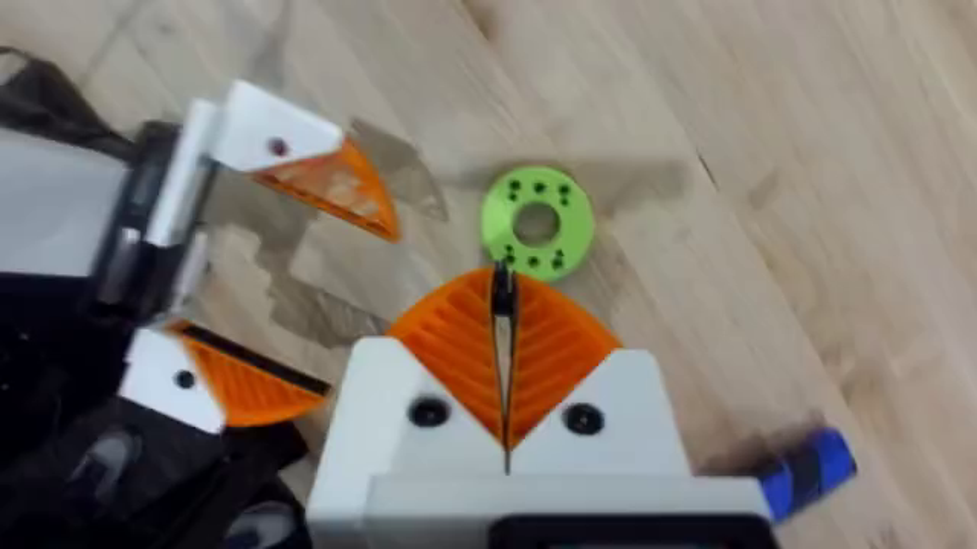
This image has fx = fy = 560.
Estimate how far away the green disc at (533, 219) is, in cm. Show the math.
Actual span: about 8.8 cm
Edges: (485, 202), (591, 240)
Span in the image = sqrt((591 - 485)^2 + (240 - 202)^2) = 113 px
Depth = focal length * actual span / span in the image = 560 * 8.8 / 113 = 43.6 cm
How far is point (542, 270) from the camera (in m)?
0.444
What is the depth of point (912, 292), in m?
0.464
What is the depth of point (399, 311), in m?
0.467
